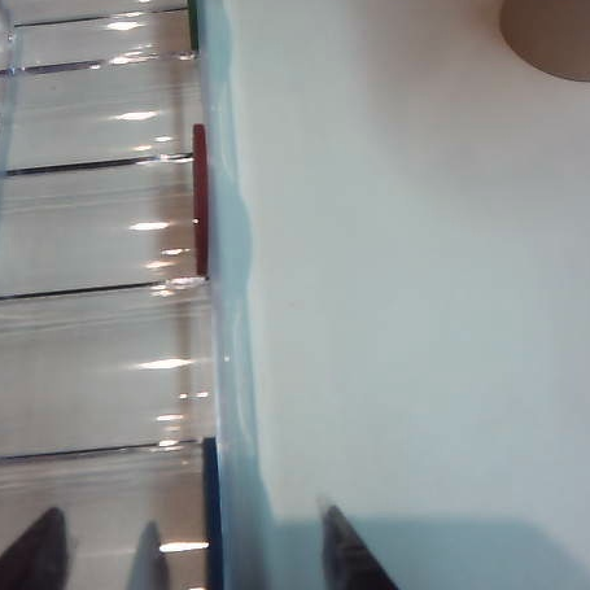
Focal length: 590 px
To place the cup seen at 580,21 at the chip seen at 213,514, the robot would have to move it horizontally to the left in the image.
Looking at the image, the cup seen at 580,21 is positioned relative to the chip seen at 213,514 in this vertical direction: up.
